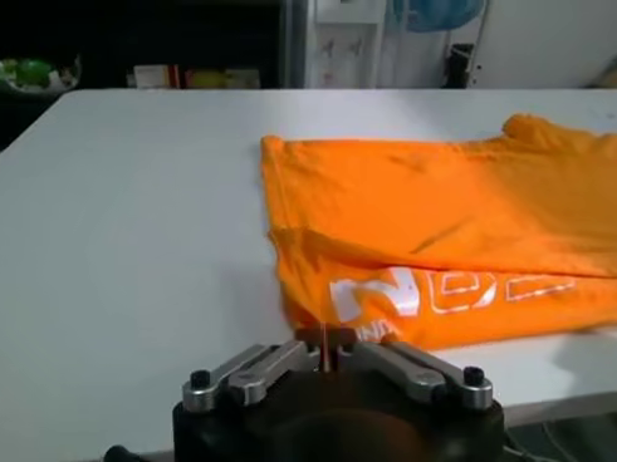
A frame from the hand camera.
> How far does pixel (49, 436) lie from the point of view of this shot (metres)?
Roughly 0.201 meters.
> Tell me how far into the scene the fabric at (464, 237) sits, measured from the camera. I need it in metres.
Somewhere near 0.352 meters.
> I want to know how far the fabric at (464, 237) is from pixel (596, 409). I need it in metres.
Approximately 0.151 meters.
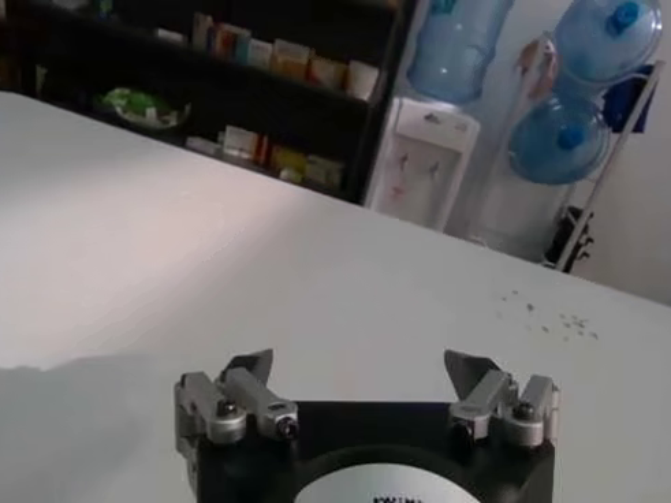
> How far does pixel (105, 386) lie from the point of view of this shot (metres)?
Roughly 0.264 meters.
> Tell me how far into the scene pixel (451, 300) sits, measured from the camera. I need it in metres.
Somewhere near 0.470 meters.
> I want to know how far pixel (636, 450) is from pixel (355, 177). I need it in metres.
Approximately 1.451 meters.
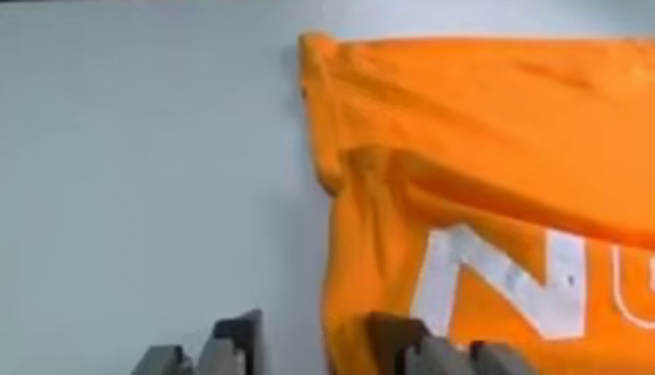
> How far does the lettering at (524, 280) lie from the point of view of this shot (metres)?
Roughly 0.265 meters.
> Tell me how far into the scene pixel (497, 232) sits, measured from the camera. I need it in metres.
Somewhere near 0.284 meters.
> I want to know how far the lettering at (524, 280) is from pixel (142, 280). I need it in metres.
Approximately 0.150 meters.
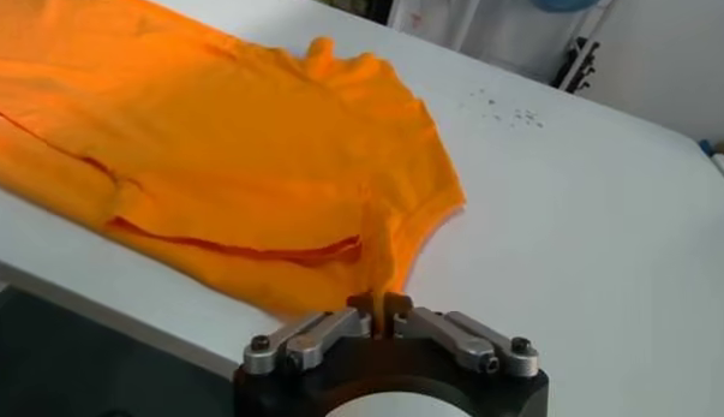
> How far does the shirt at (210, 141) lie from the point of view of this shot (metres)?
Roughly 0.325 meters.
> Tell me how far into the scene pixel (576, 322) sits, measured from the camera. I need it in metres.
Somewhere near 0.283 meters.
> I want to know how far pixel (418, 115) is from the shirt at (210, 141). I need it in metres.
Approximately 0.221 meters.
